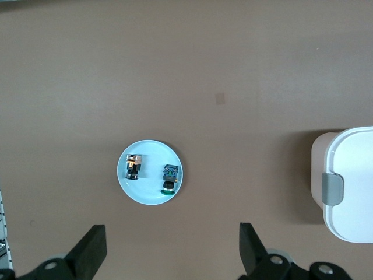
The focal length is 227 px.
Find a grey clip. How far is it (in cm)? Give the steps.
Location: (333, 189)
Edge pixels: (332, 173), (332, 206)
Size in pixels = 206 - 173 = 33 px
True size ≈ 6.7 cm
Depth = focal length × true size / size in pixels = 227 × 6.7 / 33 = 46.1 cm
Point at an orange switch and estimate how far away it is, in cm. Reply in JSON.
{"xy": [135, 165], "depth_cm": 60.3}
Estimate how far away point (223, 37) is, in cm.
56.9
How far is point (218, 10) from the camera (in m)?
0.561
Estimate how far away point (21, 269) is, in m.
0.732
